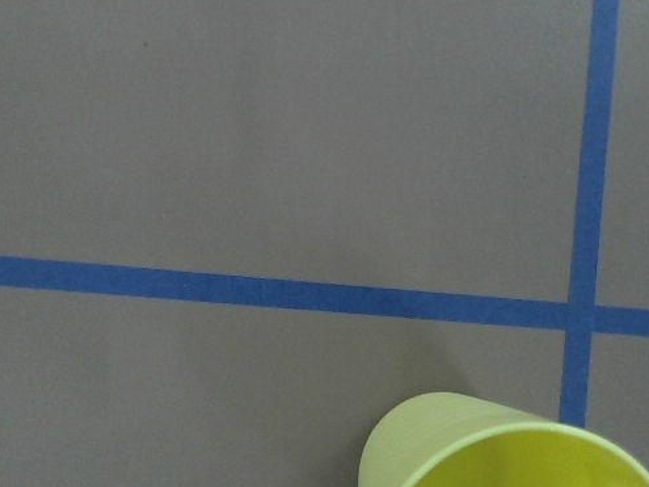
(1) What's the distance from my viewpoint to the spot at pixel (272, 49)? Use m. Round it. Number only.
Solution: 0.21
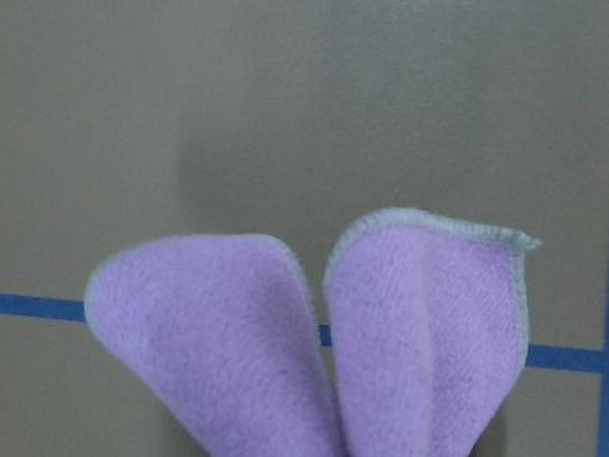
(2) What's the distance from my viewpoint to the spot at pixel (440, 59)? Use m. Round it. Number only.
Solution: 0.30
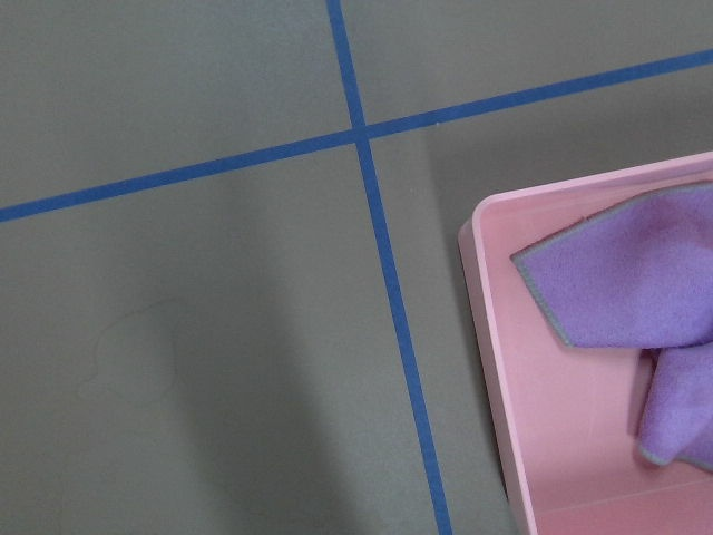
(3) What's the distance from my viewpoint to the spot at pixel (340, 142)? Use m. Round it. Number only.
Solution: 0.38
